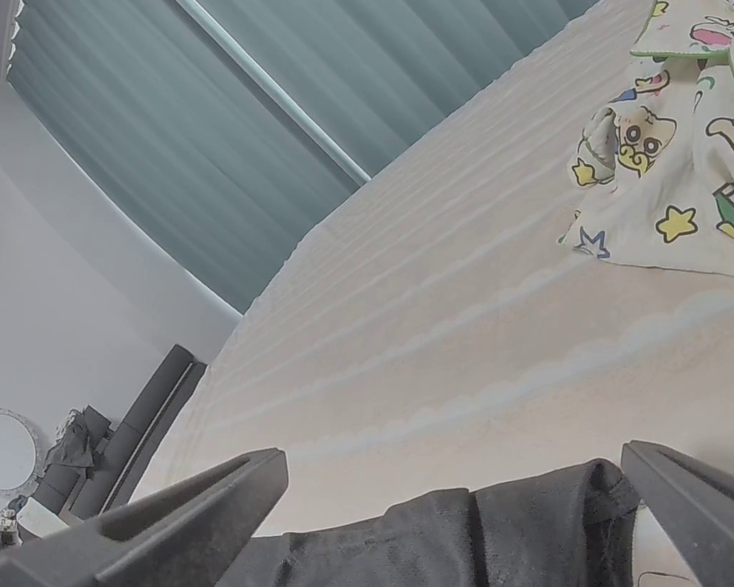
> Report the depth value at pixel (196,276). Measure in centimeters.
257.0
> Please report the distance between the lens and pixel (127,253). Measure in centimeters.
230.2
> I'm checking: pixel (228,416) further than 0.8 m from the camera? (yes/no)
No.
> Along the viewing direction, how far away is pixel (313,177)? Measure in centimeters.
174.9
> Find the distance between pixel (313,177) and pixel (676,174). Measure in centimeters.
174.0
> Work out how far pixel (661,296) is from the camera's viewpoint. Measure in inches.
5.4
